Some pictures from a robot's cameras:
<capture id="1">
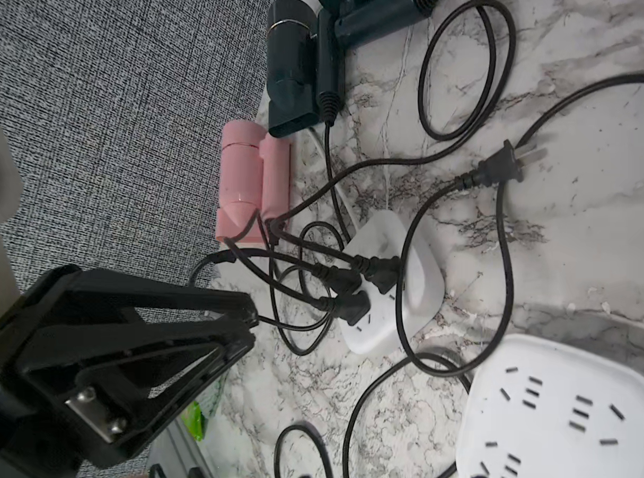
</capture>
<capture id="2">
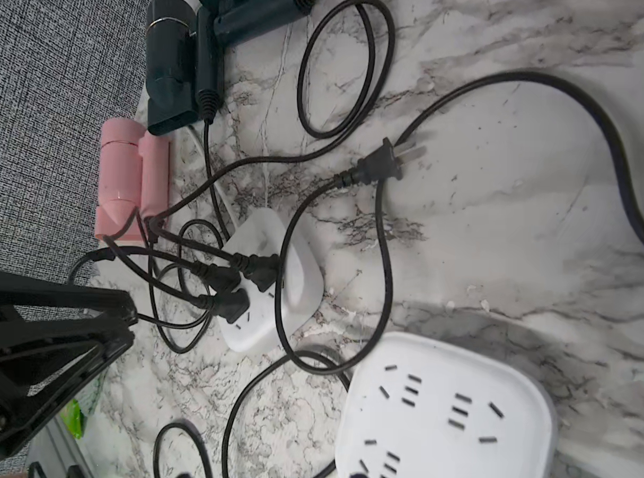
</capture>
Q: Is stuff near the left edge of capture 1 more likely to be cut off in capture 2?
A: Yes
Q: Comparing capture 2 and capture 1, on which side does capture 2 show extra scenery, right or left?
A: Right
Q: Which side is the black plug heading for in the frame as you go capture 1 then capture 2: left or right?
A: Left
